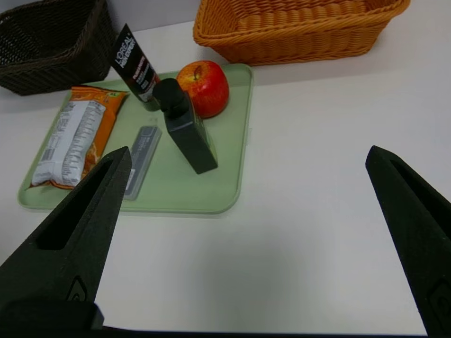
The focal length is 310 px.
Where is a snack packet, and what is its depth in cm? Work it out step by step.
Pixel: (78, 138)
Endpoints: (54, 128), (103, 149)
Apparent size = √((103 - 54)² + (149 - 128)²) = 53 px
Real size ≈ 8.1 cm
Depth = focal length × real size / apparent size = 310 × 8.1 / 53 = 47.4 cm
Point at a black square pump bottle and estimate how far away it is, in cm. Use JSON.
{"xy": [186, 128], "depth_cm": 35.1}
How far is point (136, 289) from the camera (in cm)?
37.7
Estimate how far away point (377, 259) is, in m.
0.32
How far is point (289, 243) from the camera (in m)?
0.35
